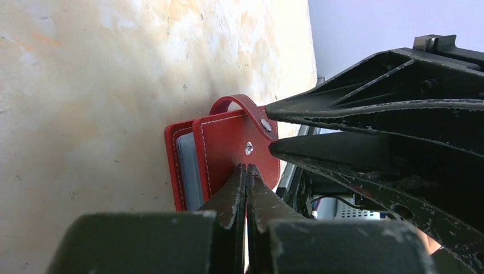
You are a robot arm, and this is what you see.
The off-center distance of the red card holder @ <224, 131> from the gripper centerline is 12 mm left.
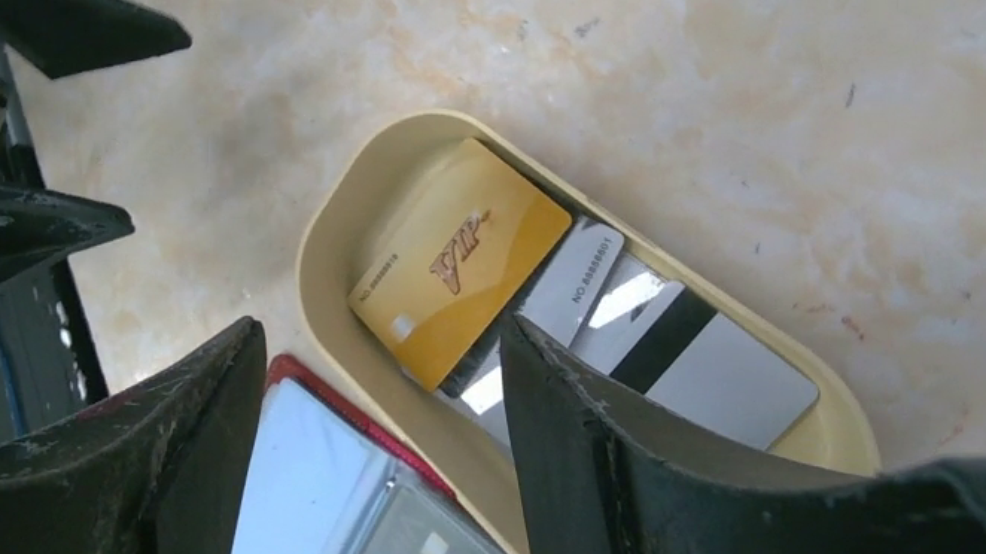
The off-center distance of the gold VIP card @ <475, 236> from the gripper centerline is 33 mm right.
